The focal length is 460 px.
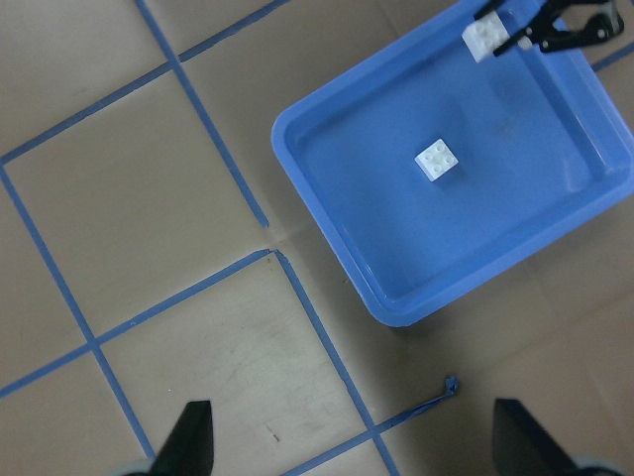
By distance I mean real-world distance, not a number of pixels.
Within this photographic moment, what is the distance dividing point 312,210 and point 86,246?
268 millimetres

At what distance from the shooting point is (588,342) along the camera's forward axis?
0.513 meters

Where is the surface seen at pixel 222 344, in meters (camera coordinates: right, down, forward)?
(-0.111, 0.120, 0.527)

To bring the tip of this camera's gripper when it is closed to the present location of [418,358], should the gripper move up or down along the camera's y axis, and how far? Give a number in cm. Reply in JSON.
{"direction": "down", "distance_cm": 7.6}

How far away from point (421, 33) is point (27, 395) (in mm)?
605

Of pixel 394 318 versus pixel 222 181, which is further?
pixel 222 181

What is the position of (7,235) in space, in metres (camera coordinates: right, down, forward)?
(-0.364, -0.005, 0.534)

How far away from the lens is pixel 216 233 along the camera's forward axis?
0.527 m

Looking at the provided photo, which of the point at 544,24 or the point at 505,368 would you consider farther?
the point at 505,368

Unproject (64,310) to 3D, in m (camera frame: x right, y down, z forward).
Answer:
(-0.296, 0.082, 0.533)

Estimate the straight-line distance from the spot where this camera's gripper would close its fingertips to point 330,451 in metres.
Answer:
0.407

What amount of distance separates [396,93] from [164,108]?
10.43 inches

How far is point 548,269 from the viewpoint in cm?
51.4

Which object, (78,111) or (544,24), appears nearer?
(544,24)

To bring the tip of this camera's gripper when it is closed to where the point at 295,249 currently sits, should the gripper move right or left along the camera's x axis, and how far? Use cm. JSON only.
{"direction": "left", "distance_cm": 4.0}

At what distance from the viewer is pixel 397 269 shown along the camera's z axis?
20.42 inches

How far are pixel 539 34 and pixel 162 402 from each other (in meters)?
0.549

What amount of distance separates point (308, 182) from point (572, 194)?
294 millimetres

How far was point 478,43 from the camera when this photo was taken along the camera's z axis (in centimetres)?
46.1

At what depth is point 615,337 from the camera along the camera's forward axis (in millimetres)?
512

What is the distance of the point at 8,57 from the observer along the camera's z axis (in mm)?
534

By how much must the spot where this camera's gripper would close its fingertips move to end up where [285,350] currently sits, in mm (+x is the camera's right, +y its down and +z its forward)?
(-51, 69, 365)

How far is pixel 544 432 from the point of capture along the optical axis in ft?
0.401

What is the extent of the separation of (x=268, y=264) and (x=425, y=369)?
0.213 m

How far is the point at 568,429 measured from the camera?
1.688 ft
